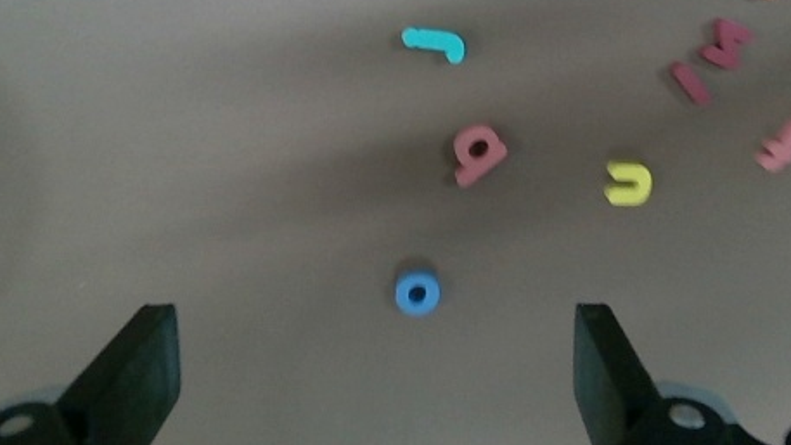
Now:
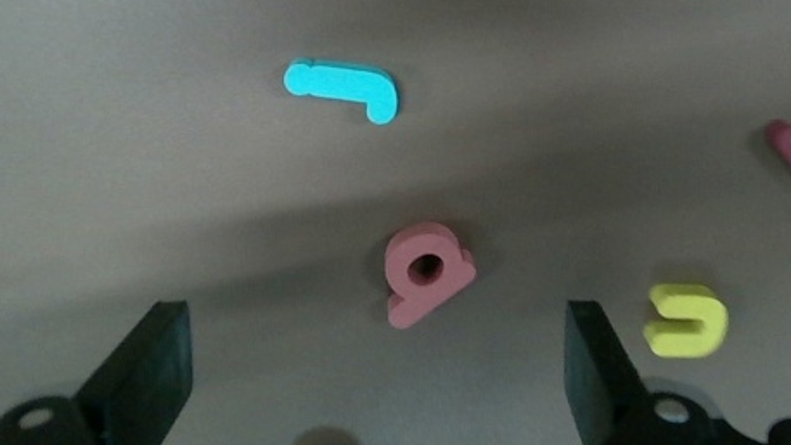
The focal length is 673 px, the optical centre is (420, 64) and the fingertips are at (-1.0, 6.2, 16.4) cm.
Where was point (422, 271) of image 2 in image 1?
[476, 151]
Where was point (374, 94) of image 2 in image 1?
[451, 46]
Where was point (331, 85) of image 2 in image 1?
[428, 41]
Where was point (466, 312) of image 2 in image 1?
[501, 178]
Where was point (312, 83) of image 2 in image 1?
[418, 40]
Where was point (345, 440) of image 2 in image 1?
[427, 262]
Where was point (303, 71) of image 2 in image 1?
[413, 33]
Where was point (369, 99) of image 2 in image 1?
[448, 49]
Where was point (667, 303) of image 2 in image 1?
[616, 170]
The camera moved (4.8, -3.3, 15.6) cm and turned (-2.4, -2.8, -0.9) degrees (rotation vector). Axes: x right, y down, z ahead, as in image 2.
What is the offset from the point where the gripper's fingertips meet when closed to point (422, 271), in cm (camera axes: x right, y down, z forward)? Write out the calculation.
In image 1: (476, 151)
Lens distortion: small
Without the rotation = (476, 151) rotated by (2.4, 2.8, 0.9) degrees = (508, 124)
Disparity in y = 124 - 271 = -147 px
Pixels from centre = 124 - 64 = 60 px
Depth = (focal length * move down - pixels from centre * move ahead) / disparity = (673 * (-3.3) - 60 * 15.6) / (-147) = (-2220.9 - 936) / (-147) = -3156.9 / (-147) = 21.5 cm
Right of the camera = (x - centre x) * depth / focal length = (422 - 420) * 21.5 / 673 = 0.1 cm
Down from the camera = (y - centre y) * depth / focal length = (271 - 64) * 21.5 / 673 = 6.6 cm
From the fingertips = (right, down, depth) - fingertips = (0.1, 6.6, 21.5) - (-1.0, 6.2, 16.4) = (1.1, 0.4, 5.1) cm
Would closing now pinch that exact spot? no
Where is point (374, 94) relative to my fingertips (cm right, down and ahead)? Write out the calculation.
In image 1: (451, 46)
Lens distortion: small
Without the rotation = (451, 46) rotated by (2.4, 2.8, 0.9) degrees = (485, 18)
Disparity in x = 485 - 374 = 111 px
Pixels from centre = 485 - 420 = 65 px
Depth = (focal length * move right - pixels from centre * move ahead) / disparity = (673 * 4.8 - 65 * 15.6) / 111 = (3230.4 - 1014) / 111 = 2216.4 / 111 = 20.0 cm
Right of the camera = (x - centre x) * depth / focal length = (374 - 420) * 20.0 / 673 = -1.4 cm
Down from the camera = (y - centre y) * depth / focal length = (94 - 64) * 20.0 / 673 = 0.9 cm
From the fingertips = (right, down, depth) - fingertips = (-1.4, 0.9, 20.0) - (-1.0, 6.2, 16.4) = (-0.4, -5.3, 3.6) cm
Would closing now pinch that exact spot? no
